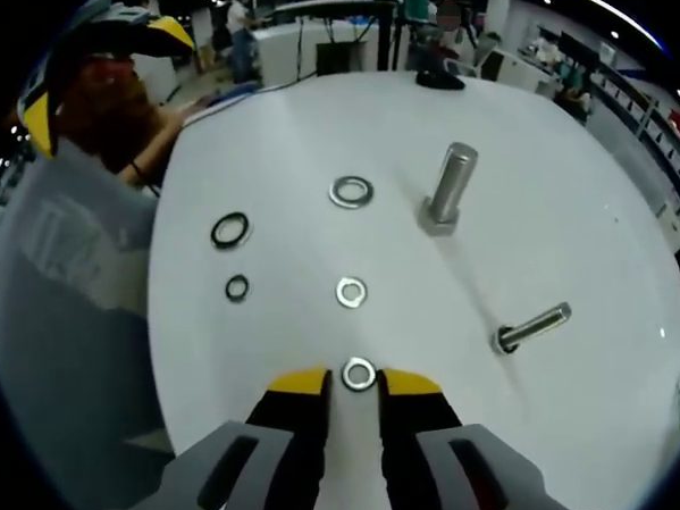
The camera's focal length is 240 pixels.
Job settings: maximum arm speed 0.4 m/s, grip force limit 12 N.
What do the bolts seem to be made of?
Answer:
Shiny metal, likely steel
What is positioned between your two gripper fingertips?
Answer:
A metal washer is between my two gripper fingertips.
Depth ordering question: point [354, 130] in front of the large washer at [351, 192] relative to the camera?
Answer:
No
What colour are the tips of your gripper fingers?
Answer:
The tips of my gripper fingers are yellow.
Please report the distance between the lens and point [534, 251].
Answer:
Approximately 15.8 cm
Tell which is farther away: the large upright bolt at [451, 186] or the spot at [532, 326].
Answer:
The large upright bolt
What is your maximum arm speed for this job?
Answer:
0.4 m/s
